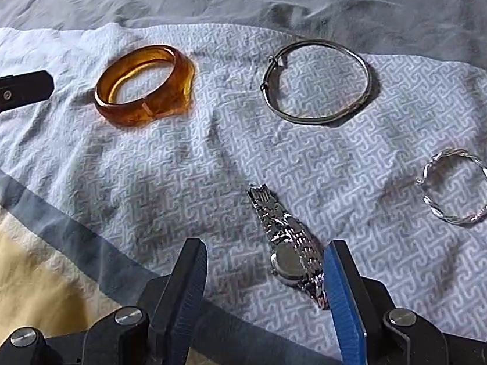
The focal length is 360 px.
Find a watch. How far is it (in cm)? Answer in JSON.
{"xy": [291, 257], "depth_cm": 15.8}
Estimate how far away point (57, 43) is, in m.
0.348
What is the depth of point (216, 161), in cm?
19.7
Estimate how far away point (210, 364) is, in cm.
13.4
